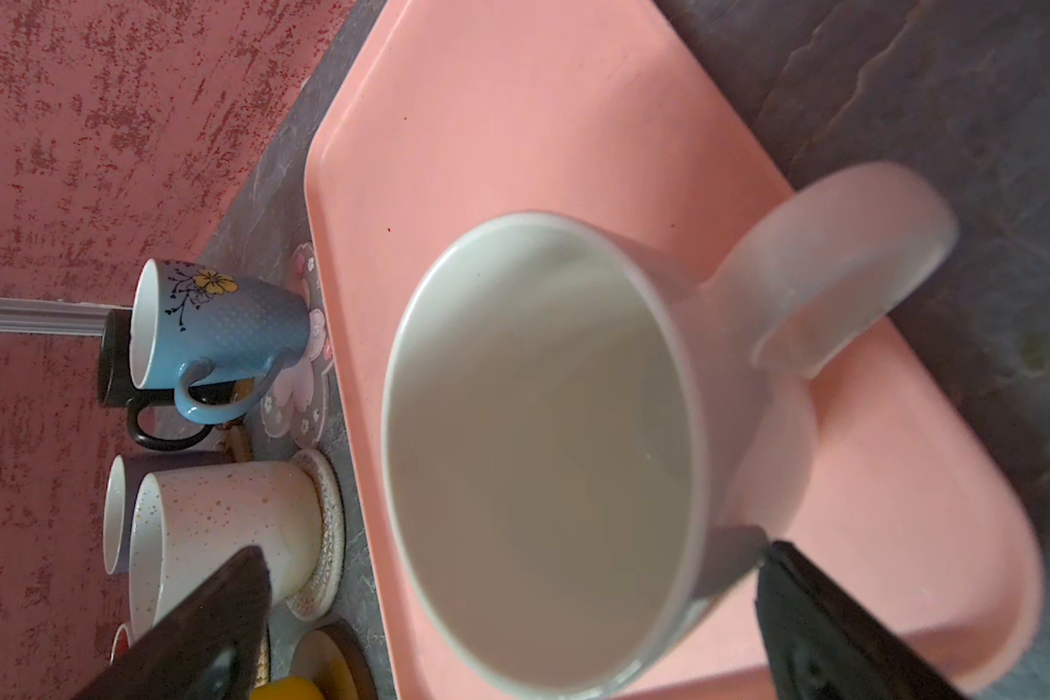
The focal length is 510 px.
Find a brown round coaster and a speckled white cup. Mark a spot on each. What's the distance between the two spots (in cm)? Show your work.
Brown round coaster: pixel (329, 661), depth ≈ 31.3 cm
Speckled white cup: pixel (204, 510), depth ≈ 29.6 cm
Difference across the image ≈ 11.5 cm
Depth difference = 31.3 − 29.6 = 1.7 cm
Straight-line distance = √(difference across the image² + depth difference²) = √(11.5² + 1.7²) = 11.6 cm
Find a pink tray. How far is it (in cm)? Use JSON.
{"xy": [526, 93], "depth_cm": 25.0}
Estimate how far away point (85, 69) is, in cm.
44.1
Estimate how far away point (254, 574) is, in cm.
9.1
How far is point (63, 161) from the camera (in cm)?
52.6
